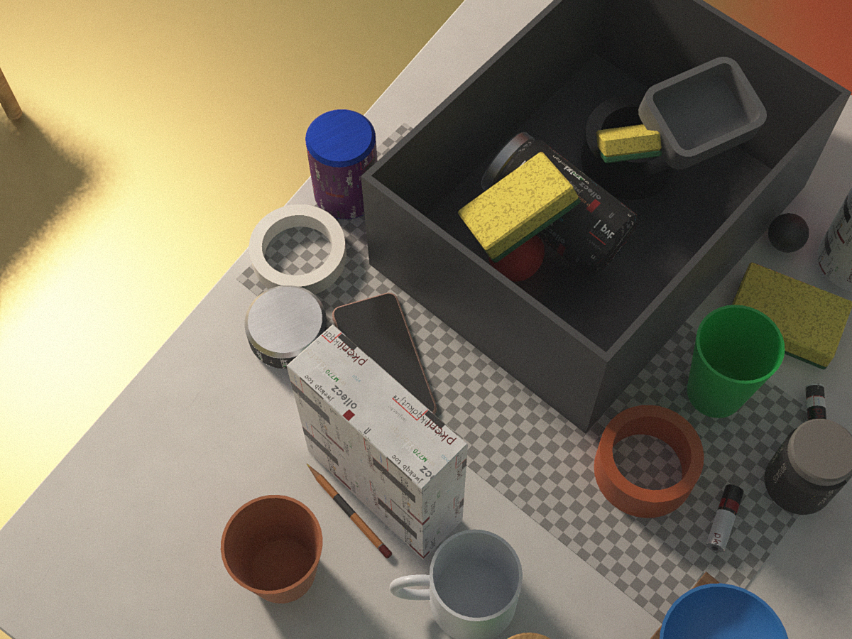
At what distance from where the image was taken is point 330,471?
1.190 meters

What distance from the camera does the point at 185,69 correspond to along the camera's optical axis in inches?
87.24

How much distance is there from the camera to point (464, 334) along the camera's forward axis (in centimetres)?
125.2

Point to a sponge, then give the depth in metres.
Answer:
(796, 313), 1.241 metres

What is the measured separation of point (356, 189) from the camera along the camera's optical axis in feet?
4.190

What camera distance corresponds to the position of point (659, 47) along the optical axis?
1.343m

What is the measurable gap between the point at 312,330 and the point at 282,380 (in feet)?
0.207

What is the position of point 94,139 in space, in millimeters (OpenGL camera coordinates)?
(-596, 324, -2144)

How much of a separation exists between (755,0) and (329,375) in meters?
1.598

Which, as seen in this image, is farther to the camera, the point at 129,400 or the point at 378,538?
the point at 129,400

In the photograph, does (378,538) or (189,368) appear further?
(189,368)

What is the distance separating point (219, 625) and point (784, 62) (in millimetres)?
794

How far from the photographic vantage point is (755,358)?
46.75 inches

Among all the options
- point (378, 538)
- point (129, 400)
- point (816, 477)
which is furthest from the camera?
point (129, 400)

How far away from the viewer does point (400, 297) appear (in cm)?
128.4

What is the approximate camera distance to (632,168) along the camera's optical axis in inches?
51.11

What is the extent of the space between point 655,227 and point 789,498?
339mm

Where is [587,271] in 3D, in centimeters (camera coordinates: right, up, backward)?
(16.5, 4.9, -121.4)
